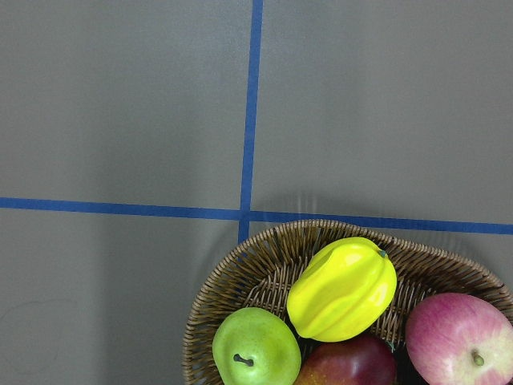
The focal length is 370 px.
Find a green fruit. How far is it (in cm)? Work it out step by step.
Position in the image: (255, 348)
Opposite edges: (212, 346), (297, 346)
Size in the image = 297 − 212 = 85 px
Real size ≈ 7.2 cm
Depth = focal length × real size / size in the image = 370 × 7.2 / 85 = 31.3 cm
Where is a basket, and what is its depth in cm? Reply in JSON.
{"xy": [255, 276], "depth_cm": 33.9}
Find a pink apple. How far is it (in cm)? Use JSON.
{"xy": [458, 334], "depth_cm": 28.5}
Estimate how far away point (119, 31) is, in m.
0.355
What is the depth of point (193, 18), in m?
0.357
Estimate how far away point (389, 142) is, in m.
0.362
